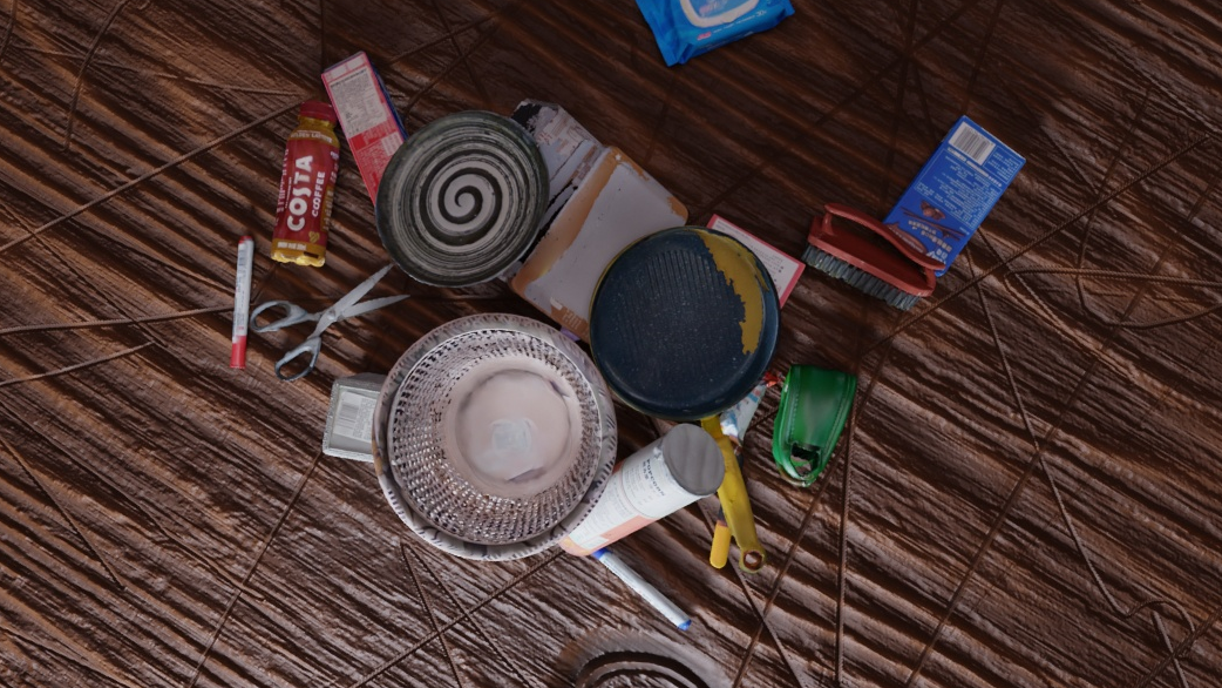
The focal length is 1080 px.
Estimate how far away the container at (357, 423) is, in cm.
112.2
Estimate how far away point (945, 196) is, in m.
1.154
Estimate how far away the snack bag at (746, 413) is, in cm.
115.2
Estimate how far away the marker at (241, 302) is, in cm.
118.3
